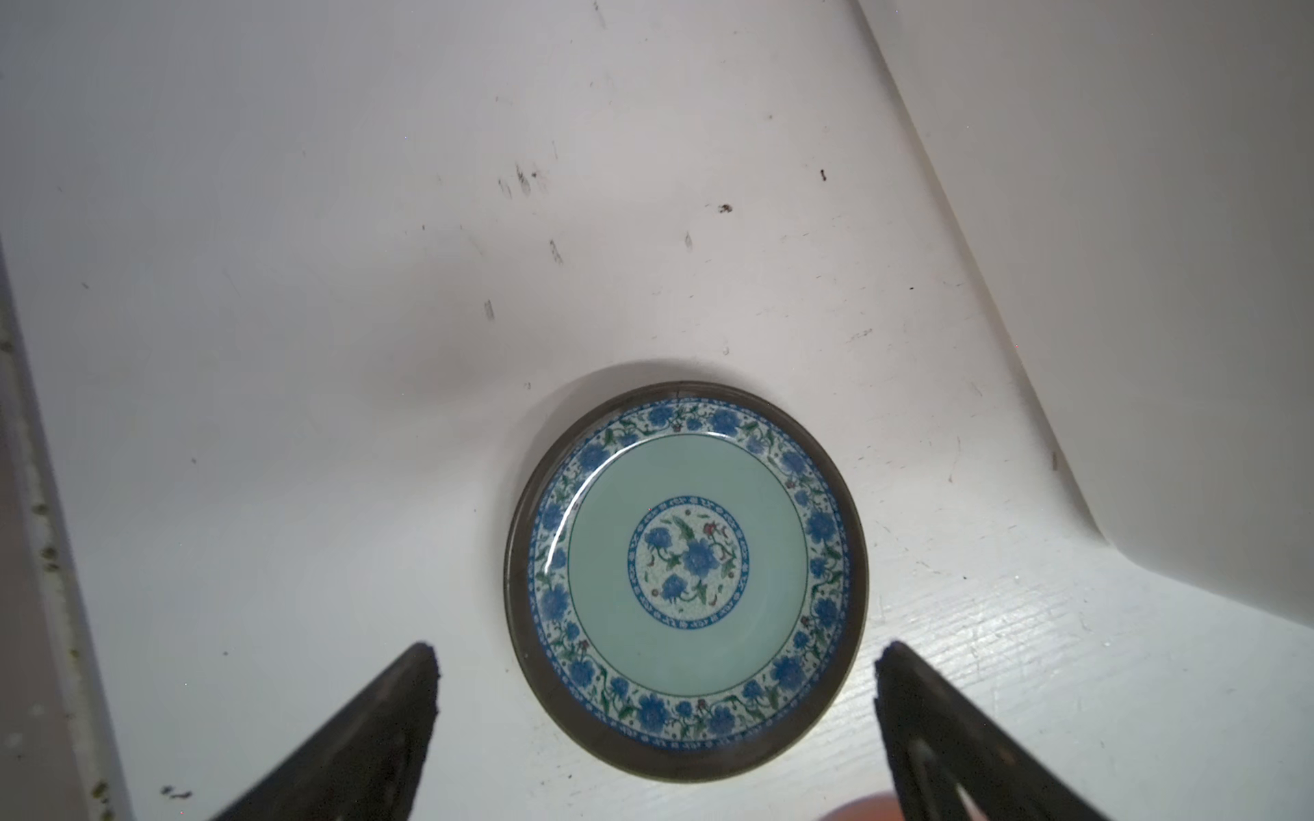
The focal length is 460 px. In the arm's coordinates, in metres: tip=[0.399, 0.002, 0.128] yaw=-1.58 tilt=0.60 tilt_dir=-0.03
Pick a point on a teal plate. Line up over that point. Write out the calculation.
Teal plate: pixel (686, 579)
Spot straight below the gripper: (645, 557)
Gap right in the picture ~ 0.019 m
Gap up in the picture ~ -0.009 m
Picture right, in the arm's axes = (cos(yaw), sin(yaw)) = (cos(-1.58), sin(-1.58)) = (-0.009, -1.000)
Picture up, in the arm's axes = (-sin(yaw), cos(yaw)) = (1.000, -0.009)
Move = gap right * picture right + gap up * picture up = 0.019 * (-0.009, -1.000) + (-0.009) * (1.000, -0.009) = (-0.009, -0.019) m
New position = tip + move = (0.399, 0.002) + (-0.009, -0.019) = (0.390, -0.017) m
Distance to move = sqrt((-0.009)**2 + (-0.019)**2) = 0.021 m
Already lined up (within 0.02 m)? 0.021 >= 0.02, so no
